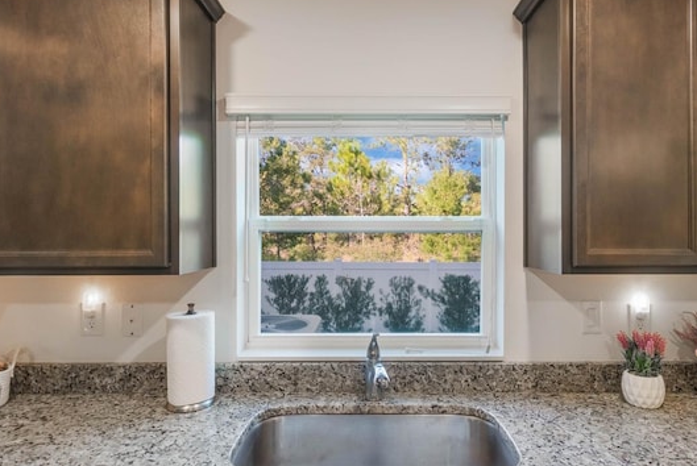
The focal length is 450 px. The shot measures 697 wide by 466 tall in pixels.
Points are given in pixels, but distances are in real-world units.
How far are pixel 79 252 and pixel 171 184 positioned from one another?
0.36m

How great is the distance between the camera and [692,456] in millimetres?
1201

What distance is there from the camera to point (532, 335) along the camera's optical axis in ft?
5.70

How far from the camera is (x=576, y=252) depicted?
1368 millimetres

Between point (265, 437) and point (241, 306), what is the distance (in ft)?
1.64

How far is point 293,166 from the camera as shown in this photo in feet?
6.21

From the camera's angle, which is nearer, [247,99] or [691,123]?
[691,123]

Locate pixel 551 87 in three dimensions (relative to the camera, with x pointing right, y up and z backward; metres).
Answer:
(0.67, 0.48, -1.46)

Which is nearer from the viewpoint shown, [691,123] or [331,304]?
[691,123]

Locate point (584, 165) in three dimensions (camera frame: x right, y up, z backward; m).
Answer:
(0.73, 0.21, -1.36)

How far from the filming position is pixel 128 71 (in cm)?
145

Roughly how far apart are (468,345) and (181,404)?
109 centimetres

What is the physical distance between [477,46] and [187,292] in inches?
58.1

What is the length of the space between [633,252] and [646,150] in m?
0.32

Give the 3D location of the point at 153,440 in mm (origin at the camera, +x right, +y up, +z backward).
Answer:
(-572, -611, -1389)

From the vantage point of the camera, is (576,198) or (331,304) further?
(331,304)

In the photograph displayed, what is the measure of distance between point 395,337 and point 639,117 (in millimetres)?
1176

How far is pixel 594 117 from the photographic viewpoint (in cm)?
136

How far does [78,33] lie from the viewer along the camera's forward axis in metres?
1.46

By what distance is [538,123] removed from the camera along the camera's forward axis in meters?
1.58

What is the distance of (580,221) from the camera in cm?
136
